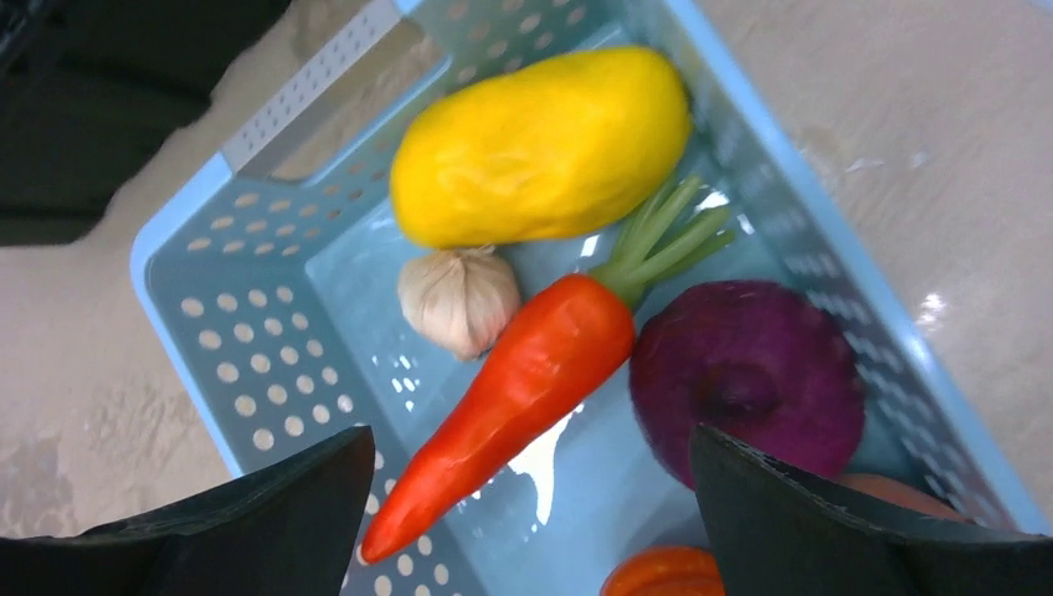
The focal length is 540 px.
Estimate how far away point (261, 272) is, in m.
0.246
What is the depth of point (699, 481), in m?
0.135
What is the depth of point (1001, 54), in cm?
18.3
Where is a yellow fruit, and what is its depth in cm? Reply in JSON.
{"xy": [535, 154], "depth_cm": 17.2}
